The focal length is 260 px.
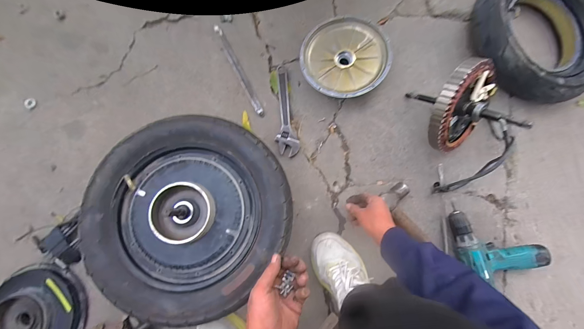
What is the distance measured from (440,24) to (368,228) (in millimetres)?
601

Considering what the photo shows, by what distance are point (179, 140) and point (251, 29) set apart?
406 millimetres

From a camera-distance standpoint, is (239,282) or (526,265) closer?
(239,282)

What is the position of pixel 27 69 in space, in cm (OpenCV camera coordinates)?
(-74.7, -26.9, 72.7)

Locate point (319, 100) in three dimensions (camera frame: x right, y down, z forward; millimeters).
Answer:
(74, -170, 687)

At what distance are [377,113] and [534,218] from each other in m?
0.468

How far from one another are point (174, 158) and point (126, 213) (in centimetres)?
13.0

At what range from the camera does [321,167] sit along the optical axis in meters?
0.659

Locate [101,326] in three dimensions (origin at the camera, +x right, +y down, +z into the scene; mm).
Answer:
(-414, 353, 560)

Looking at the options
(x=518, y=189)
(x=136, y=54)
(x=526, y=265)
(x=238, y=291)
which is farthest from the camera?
(x=136, y=54)

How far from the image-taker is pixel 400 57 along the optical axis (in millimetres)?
699

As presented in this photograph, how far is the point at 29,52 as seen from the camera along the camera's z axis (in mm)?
727

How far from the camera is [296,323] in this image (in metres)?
0.380

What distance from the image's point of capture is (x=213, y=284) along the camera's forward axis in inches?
17.33

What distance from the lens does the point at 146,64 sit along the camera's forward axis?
697mm

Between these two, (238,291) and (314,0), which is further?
(314,0)

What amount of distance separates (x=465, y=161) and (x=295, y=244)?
1.528 ft

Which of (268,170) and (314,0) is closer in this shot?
(268,170)

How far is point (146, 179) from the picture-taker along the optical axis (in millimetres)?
484

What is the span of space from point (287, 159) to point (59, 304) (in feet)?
1.987

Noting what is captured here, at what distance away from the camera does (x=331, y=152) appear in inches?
26.20

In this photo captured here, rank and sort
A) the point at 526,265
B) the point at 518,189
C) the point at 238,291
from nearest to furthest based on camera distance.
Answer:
1. the point at 238,291
2. the point at 526,265
3. the point at 518,189

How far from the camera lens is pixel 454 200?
0.619m
